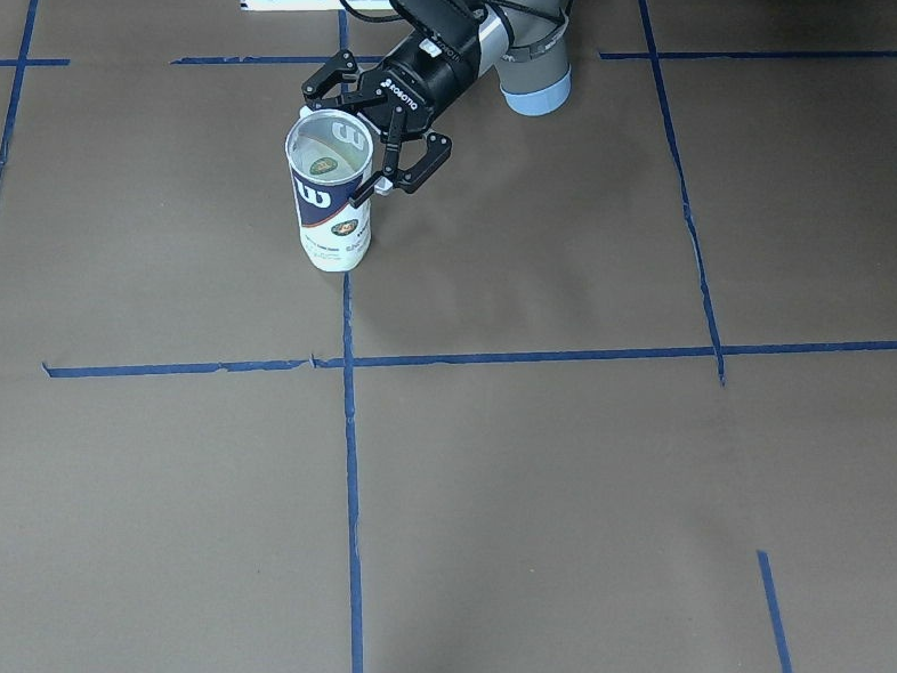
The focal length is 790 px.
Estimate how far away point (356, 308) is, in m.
0.85
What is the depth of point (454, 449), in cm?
80.0
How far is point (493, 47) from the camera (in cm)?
73.7
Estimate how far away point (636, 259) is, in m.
0.90
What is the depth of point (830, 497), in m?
0.80
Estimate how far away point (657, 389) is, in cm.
83.8
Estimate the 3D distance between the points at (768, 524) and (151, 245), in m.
0.71
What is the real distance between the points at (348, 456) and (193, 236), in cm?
30.4
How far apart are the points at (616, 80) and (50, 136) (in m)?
0.70
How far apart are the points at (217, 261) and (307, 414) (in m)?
0.20
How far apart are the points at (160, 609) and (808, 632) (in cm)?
61.0
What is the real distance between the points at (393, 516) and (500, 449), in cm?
12.8
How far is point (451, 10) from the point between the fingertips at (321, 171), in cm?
18.3
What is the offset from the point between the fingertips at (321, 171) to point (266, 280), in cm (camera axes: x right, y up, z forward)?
-7.6, -10.2, 14.8
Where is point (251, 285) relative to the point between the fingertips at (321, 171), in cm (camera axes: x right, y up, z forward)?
-9.1, -10.8, 14.0
